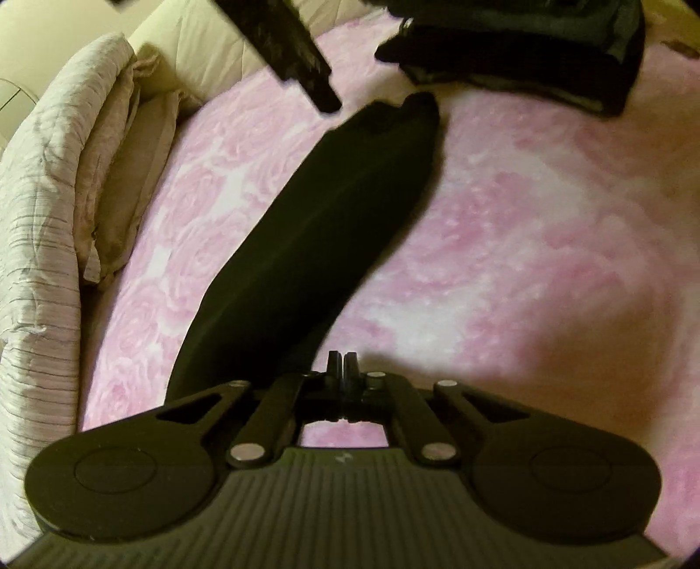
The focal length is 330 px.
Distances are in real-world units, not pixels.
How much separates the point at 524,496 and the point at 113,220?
1.702ft

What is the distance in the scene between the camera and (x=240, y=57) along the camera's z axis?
0.448 m

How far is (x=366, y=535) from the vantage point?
0.131 feet

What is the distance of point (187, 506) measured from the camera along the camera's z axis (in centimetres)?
4.2

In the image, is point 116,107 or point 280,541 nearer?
point 280,541

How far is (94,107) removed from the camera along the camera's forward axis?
0.335 m

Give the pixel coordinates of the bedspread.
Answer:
(525,263)

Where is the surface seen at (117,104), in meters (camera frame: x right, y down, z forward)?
(-0.380, -0.296, 0.375)

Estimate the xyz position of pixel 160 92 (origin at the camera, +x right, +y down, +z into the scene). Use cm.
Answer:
(-35.8, -36.7, 46.6)

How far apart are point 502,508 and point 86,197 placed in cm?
51.1

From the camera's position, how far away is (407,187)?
176mm

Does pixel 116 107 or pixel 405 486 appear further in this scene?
pixel 116 107

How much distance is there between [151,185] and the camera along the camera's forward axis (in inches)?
16.84

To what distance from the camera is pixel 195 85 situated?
0.479 metres

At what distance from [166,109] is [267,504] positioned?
2.051 ft

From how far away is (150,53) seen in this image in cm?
40.5

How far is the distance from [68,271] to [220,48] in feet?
1.448
